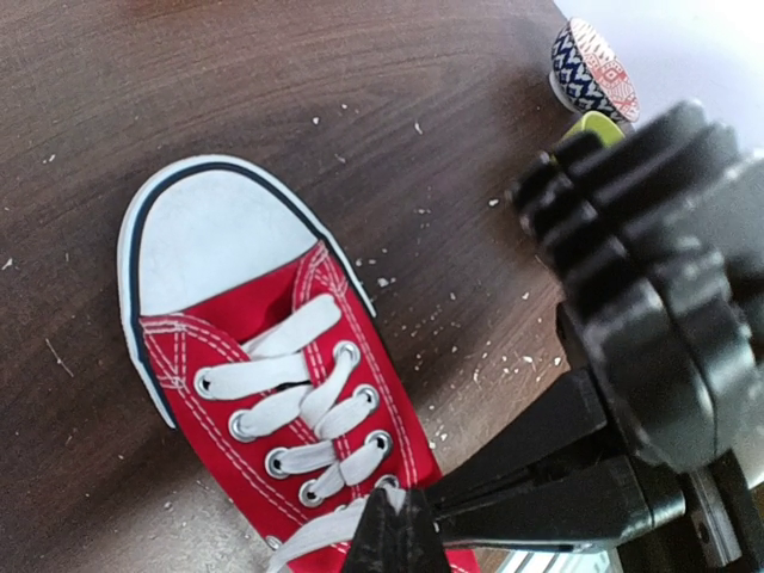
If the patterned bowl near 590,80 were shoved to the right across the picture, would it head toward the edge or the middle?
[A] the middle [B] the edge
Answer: [B]
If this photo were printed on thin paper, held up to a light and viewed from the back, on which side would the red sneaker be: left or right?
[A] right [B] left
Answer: [A]
